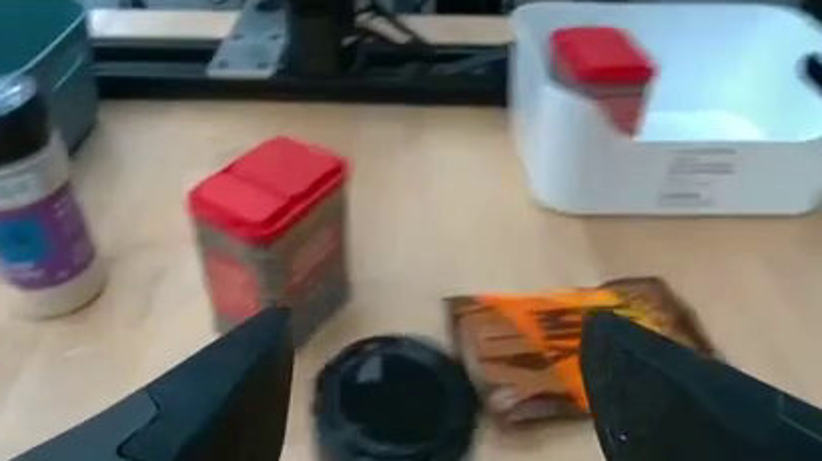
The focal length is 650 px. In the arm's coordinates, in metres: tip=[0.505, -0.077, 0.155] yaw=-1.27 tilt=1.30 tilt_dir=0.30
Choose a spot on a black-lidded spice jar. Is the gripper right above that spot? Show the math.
Black-lidded spice jar: pixel (393, 429)
Spot straight below the gripper: below the image
Offset right in the image ~ -0.006 m
Offset up in the image ~ 0.023 m
Image right, in the arm's axes = (cos(yaw), sin(yaw)) = (cos(-1.27), sin(-1.27)) = (0.296, -0.955)
Image up, in the arm's axes = (-sin(yaw), cos(yaw)) = (0.955, 0.296)
Move = offset right * image right + offset up * image up = -0.006 * (0.296, -0.955) + 0.023 * (0.955, 0.296) = (0.020, 0.013) m
New position = tip + move = (0.505, -0.077) + (0.020, 0.013) = (0.525, -0.064) m
Distance to move = sqrt(0.020**2 + 0.013**2) = 0.024 m
Lined up (within 0.02 m)? 0.024 >= 0.02, so no
